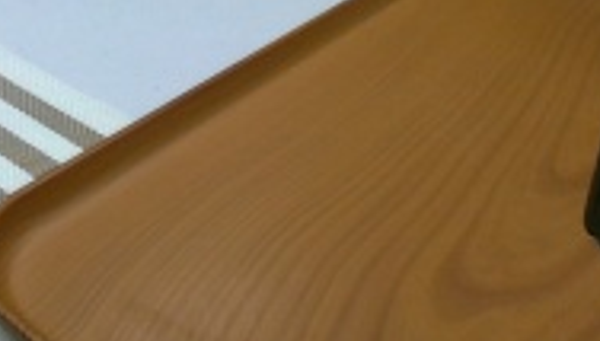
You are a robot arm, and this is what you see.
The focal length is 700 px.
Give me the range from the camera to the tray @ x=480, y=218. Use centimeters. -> 24.4cm.
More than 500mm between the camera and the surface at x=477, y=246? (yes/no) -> No.
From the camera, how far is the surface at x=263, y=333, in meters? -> Roughly 0.191m.
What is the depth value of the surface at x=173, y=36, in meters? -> It's about 0.328m away.
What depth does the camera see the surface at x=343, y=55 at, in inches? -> About 12.8in from the camera.
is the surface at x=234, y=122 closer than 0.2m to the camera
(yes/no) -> No.
